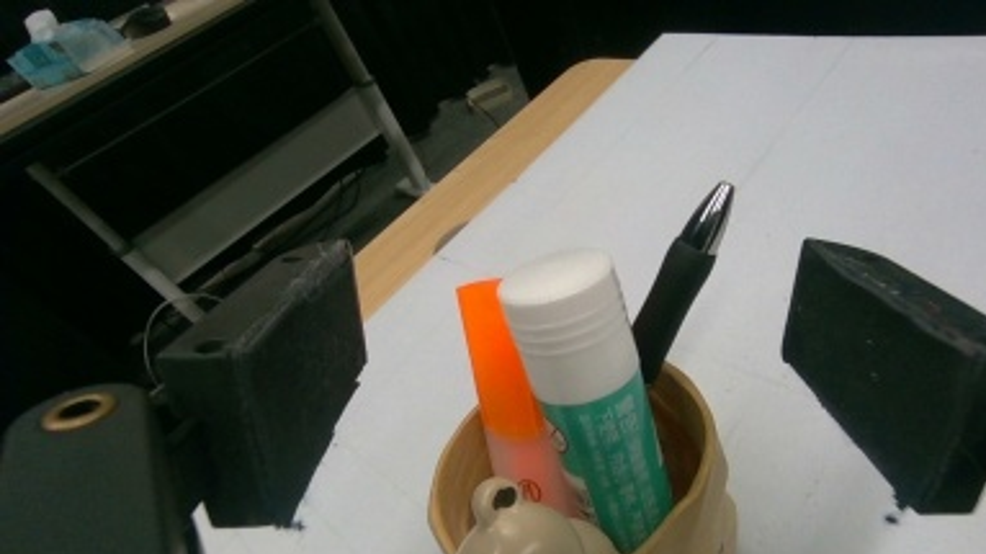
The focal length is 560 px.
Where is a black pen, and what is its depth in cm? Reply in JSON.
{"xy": [675, 289], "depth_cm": 13.7}
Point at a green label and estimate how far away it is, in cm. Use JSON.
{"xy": [608, 462], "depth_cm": 12.5}
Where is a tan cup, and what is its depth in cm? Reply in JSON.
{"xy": [688, 547], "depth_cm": 13.1}
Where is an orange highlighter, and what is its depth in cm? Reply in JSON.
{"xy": [503, 387], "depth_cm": 14.1}
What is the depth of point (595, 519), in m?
0.13
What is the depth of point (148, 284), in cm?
135.2
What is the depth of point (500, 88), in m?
2.22
